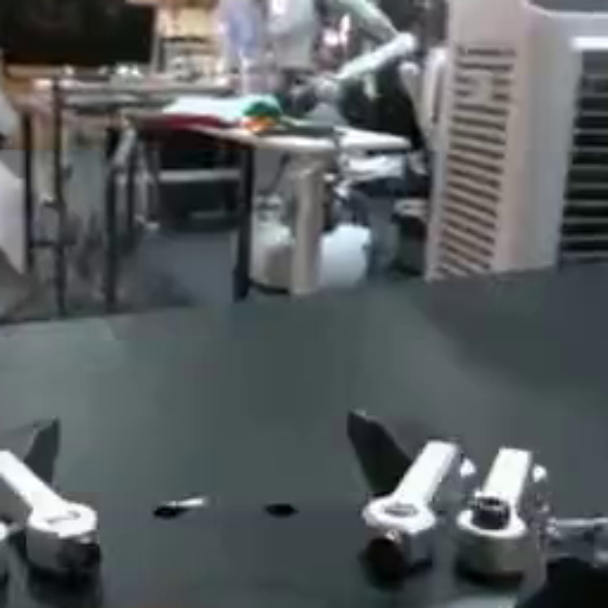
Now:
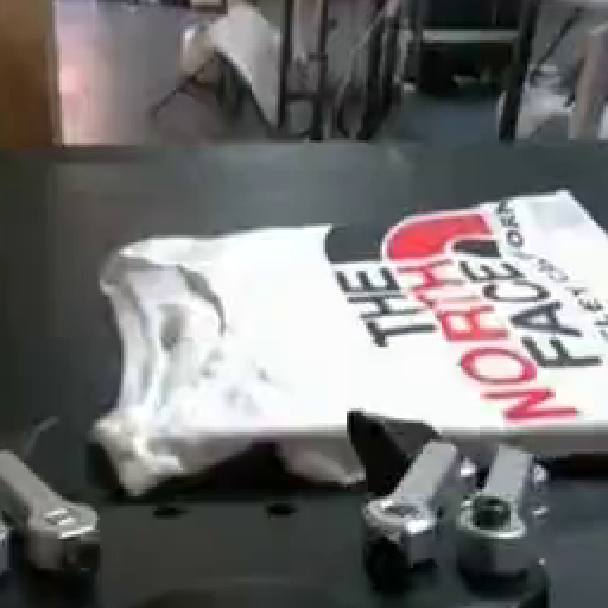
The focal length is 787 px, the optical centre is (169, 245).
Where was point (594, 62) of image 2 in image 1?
[307, 201]
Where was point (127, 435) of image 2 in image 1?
out of view
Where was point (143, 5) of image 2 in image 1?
out of view
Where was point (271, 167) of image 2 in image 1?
out of view
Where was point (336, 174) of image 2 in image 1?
[42, 360]
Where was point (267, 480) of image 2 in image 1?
out of view
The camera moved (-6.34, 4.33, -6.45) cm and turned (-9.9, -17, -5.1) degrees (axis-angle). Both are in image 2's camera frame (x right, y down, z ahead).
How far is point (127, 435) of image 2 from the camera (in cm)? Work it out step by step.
Same point in image 1: out of view, so can't triangulate
Depth ≈ 34.6 cm
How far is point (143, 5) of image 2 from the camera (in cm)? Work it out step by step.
Same point in image 1: out of view, so can't triangulate
Depth ≈ 662.5 cm
